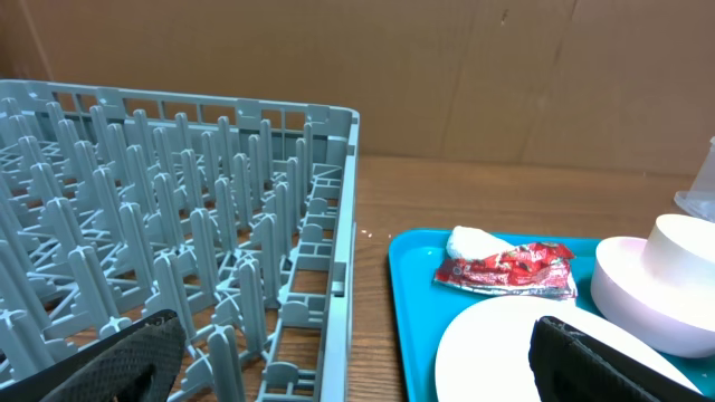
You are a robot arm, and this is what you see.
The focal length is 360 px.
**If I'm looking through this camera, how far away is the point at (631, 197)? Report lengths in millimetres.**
I'd say 561 mm.

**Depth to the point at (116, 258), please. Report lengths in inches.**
It's 13 in away.

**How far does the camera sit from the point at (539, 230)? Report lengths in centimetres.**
46 cm from the camera.

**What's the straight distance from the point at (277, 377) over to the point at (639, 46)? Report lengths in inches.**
I'd say 26 in.

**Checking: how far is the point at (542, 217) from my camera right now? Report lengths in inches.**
It's about 19 in away.

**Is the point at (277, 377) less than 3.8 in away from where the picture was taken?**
No

